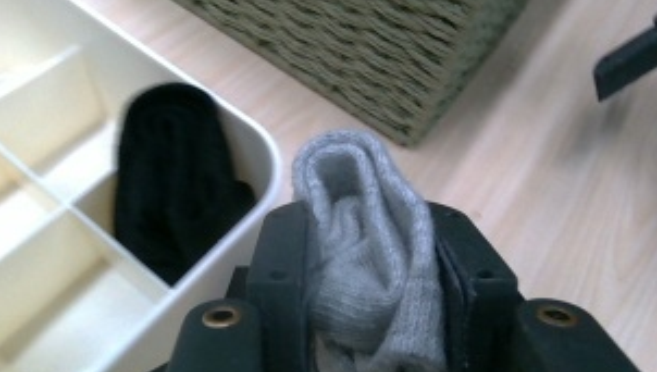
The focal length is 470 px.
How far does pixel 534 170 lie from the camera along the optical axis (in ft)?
0.92

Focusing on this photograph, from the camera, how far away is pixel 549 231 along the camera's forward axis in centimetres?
26.0

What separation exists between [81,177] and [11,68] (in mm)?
80

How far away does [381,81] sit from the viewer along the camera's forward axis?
0.828ft

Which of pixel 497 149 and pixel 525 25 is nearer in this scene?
pixel 497 149

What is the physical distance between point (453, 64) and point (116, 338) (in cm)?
19.2

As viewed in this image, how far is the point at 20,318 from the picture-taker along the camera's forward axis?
0.18 metres

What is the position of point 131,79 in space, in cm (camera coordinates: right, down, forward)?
(-8.6, -4.7, 20.6)

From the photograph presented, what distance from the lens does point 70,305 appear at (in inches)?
7.77

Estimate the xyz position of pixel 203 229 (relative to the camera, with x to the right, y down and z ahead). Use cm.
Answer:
(-4.0, 1.4, 15.0)

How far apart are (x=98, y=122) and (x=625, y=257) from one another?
294mm

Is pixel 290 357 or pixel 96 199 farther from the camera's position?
pixel 96 199

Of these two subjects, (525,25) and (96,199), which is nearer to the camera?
(96,199)

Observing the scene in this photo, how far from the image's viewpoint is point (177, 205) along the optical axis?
0.496ft

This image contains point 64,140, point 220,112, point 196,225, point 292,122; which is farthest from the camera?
point 292,122

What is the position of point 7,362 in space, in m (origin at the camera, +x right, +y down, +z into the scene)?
(-0.129, 0.071, 0.181)

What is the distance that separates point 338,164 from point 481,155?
0.21 metres

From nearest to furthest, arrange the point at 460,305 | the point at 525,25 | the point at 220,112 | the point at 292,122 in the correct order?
the point at 460,305 < the point at 220,112 < the point at 292,122 < the point at 525,25

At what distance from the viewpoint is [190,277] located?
0.14 m

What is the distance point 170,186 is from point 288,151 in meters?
0.11

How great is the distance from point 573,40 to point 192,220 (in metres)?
0.32

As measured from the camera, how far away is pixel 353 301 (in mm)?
73

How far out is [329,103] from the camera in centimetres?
28.6
